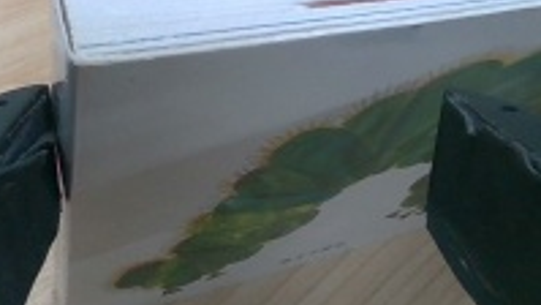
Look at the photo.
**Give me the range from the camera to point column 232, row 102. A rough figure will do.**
That's 4 in.

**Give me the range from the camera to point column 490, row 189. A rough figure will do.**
That's 4 in.

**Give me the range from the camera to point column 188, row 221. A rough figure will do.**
That's 6 in.

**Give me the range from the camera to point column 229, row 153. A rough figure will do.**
That's 5 in.

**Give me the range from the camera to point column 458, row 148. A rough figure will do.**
That's 4 in.

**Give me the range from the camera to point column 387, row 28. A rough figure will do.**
That's 5 in.

